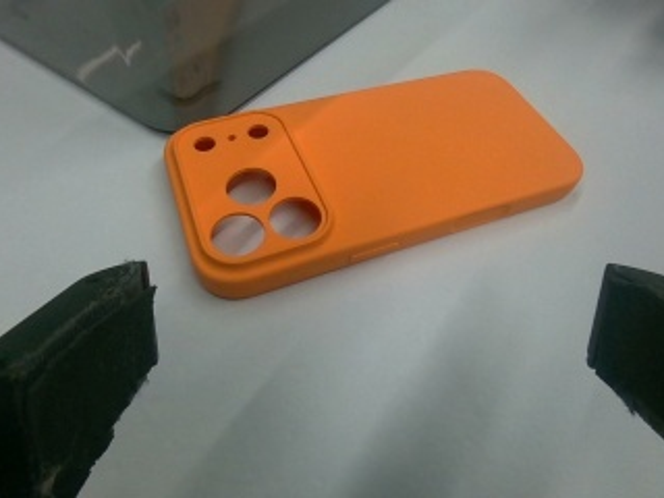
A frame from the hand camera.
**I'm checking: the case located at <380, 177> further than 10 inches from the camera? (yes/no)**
No

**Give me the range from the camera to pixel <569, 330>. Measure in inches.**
6.0 inches

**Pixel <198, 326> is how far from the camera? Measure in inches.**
5.6 inches

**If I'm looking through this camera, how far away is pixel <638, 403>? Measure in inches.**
3.1 inches

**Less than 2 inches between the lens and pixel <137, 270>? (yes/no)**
No

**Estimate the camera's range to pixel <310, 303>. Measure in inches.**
5.9 inches

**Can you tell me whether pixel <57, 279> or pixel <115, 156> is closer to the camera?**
Pixel <57, 279>

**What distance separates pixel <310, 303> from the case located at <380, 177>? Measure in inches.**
2.1 inches

